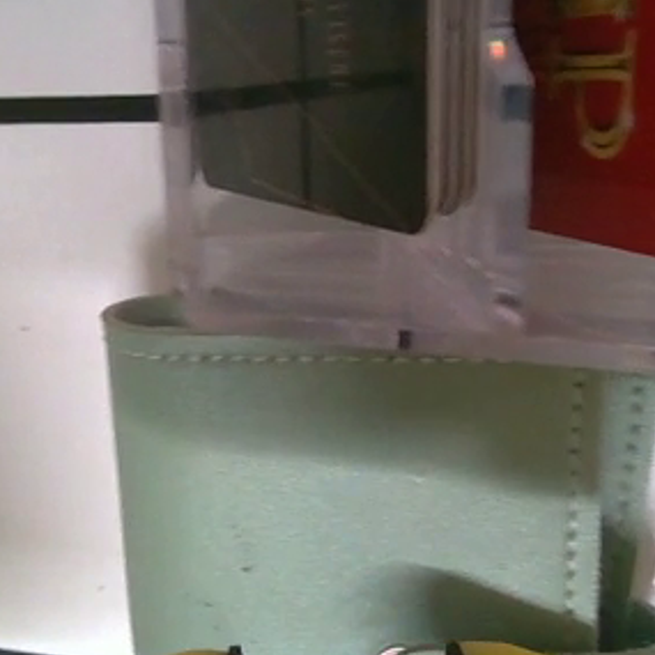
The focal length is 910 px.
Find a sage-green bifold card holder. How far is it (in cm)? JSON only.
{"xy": [341, 511], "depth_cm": 12.7}
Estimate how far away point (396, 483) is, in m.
0.125
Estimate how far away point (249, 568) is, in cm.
13.1
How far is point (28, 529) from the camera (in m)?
0.161
